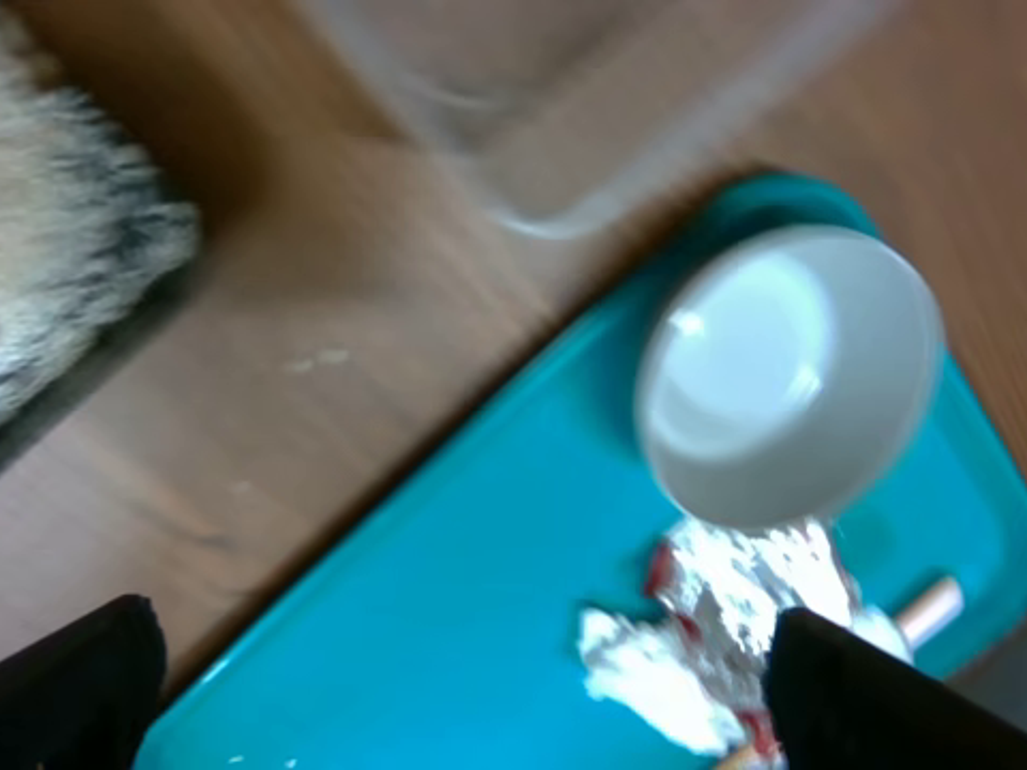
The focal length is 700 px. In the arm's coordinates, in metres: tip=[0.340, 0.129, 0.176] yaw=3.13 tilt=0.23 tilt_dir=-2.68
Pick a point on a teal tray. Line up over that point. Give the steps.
Teal tray: at (405, 670)
Where the gripper would land: (367, 311)
Gap right in the image ~ 0.011 m
Gap up in the image ~ -0.171 m
Image right, in the arm's axes = (cos(yaw), sin(yaw)) = (cos(3.13), sin(3.13)) = (-1.000, 0.012)
Image up, in the arm's axes = (-sin(yaw), cos(yaw)) = (-0.012, -1.000)
Move = gap right * image right + gap up * image up = 0.011 * (-1.000, 0.012) + (-0.171) * (-0.012, -1.000) = (-0.009, 0.171) m
Target = tip + move = (0.340, 0.129) + (-0.009, 0.171) = (0.331, 0.300) m
Length of the move = sqrt((-0.009)**2 + 0.171**2) = 0.171 m
Already lined up (within 0.02 m)? 0.171 >= 0.02, so no
